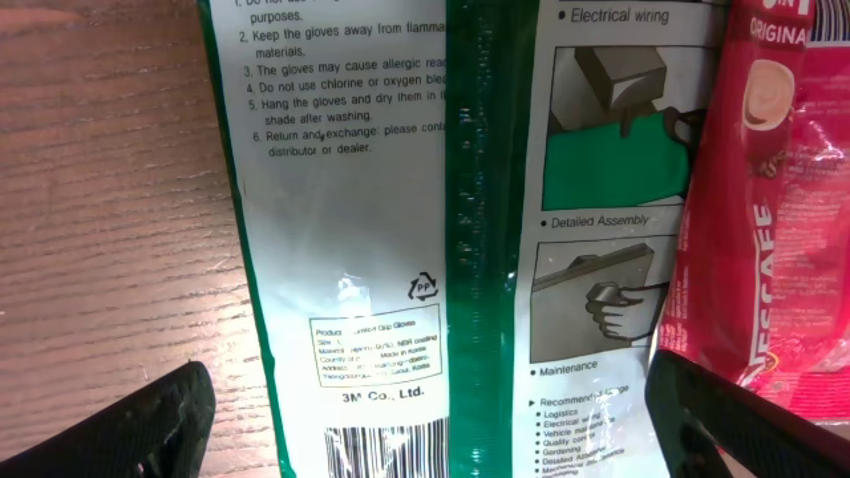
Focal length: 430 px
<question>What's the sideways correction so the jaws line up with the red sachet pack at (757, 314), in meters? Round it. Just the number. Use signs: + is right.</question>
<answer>0.08</answer>
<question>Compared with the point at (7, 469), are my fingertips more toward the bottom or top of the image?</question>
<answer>top</answer>
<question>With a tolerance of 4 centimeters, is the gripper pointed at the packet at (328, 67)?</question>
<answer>nope</answer>
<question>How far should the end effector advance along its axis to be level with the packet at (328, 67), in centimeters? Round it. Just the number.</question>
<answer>3</answer>
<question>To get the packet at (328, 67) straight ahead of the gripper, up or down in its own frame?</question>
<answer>up</answer>
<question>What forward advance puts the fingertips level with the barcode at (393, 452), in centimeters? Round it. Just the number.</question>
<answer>2</answer>
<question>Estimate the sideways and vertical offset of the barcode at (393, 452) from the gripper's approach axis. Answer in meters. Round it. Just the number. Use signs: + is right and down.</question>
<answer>-0.01, 0.04</answer>
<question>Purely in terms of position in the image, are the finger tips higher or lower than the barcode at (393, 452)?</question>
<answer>higher</answer>
